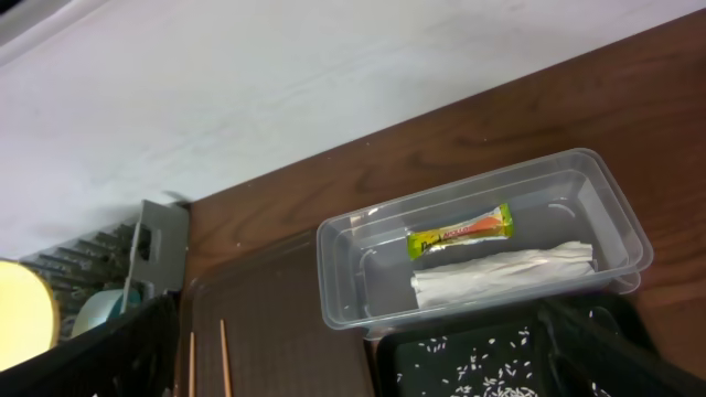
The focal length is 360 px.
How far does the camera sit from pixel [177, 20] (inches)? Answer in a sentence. Pixel [177, 20] appears at a camera distance of 16.0 inches.
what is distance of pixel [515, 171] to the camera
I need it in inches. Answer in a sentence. Along the camera's viewing axis, pixel [515, 171] is 16.2 inches out.
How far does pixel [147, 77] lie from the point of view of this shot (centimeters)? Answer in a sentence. The distance from the camera to pixel [147, 77] is 46.5 centimeters.
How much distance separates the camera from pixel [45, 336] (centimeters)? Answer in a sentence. Along the camera's viewing axis, pixel [45, 336] is 43.2 centimeters out.
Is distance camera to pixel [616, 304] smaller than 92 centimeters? yes
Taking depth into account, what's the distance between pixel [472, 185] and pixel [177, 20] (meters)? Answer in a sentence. Taking depth into account, pixel [472, 185] and pixel [177, 20] are 0.396 meters apart.
